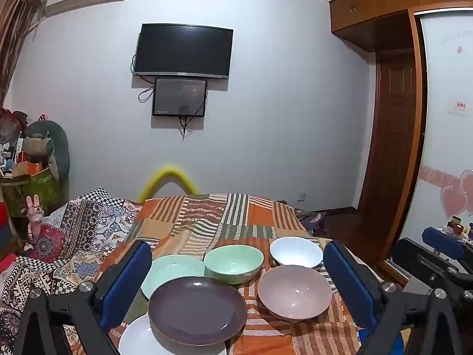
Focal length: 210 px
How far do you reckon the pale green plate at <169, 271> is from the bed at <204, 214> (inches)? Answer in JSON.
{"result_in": 15.7}
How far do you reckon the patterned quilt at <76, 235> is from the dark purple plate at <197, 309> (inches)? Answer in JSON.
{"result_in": 28.9}
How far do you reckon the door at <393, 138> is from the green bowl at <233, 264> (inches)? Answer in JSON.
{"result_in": 84.3}
